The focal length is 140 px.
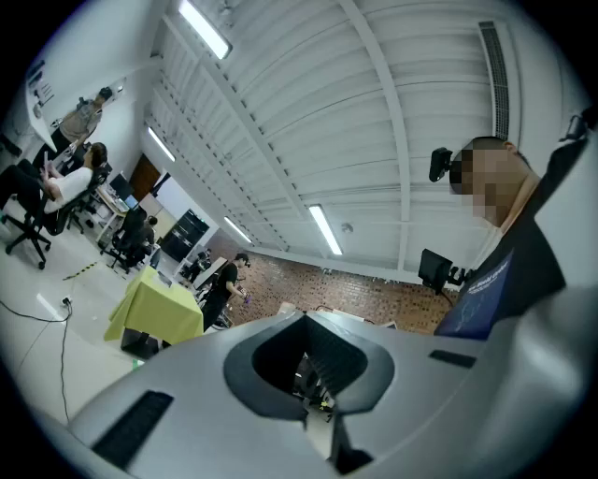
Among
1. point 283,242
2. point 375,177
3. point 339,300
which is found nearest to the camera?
point 375,177

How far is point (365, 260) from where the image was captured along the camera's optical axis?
10.033 feet

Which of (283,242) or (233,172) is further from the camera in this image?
(283,242)

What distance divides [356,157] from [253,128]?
1471 mm

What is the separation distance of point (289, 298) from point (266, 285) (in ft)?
3.083

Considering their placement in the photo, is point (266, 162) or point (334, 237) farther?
point (334, 237)

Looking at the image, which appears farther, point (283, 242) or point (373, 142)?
point (283, 242)

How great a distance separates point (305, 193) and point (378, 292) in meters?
2.298

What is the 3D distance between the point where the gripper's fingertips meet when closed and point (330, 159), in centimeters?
201.3

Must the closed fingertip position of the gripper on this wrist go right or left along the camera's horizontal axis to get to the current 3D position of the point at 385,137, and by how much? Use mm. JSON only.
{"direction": "right", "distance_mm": 897}

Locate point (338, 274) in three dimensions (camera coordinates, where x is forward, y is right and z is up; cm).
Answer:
(310.1, 83.1, -73.8)

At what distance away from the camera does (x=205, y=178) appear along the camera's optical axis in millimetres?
3436

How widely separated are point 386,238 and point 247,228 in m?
4.411

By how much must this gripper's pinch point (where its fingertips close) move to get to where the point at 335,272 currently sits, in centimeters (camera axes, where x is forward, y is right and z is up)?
(305.2, 77.2, -65.3)

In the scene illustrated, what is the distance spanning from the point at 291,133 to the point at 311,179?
2.423 feet

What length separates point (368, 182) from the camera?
1.732 m

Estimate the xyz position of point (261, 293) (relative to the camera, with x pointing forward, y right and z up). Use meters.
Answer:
(3.777, -1.151, -1.448)

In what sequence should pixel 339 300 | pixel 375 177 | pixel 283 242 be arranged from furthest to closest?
1. pixel 283 242
2. pixel 339 300
3. pixel 375 177

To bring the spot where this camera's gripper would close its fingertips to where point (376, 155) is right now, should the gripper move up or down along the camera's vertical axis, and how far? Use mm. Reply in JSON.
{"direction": "up", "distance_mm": 1075}

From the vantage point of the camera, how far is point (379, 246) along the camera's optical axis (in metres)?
2.549

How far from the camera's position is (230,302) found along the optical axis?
4094mm

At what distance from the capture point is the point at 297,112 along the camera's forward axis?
134.8 cm

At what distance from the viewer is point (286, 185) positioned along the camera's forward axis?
2250mm

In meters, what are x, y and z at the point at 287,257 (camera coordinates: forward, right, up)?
(4.244, -0.444, -0.477)

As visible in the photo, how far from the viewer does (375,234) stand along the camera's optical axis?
2370mm

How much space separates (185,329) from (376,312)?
275.1cm

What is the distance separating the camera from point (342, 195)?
2099mm
